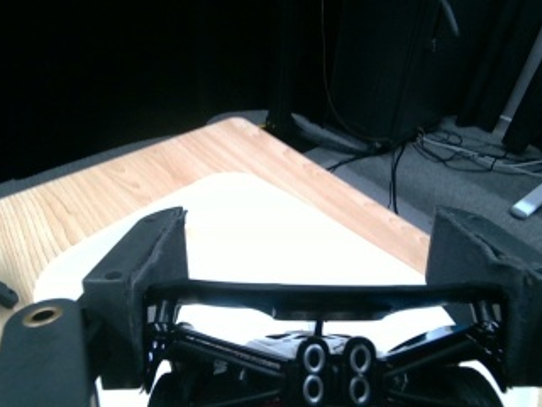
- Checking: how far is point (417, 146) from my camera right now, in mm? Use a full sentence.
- The camera is separated from point (417, 146) by 1990 millimetres.
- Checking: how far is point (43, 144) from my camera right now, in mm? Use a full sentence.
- The camera is separated from point (43, 144) by 842 millimetres.
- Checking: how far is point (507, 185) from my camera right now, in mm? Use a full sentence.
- The camera is separated from point (507, 185) by 1753 millimetres.
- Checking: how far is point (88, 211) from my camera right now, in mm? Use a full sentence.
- The camera is separated from point (88, 211) by 489 millimetres.
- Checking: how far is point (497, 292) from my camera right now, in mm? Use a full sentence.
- The camera is separated from point (497, 292) by 73 millimetres.
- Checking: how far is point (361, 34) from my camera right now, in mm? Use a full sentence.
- The camera is separated from point (361, 34) by 1595 millimetres.
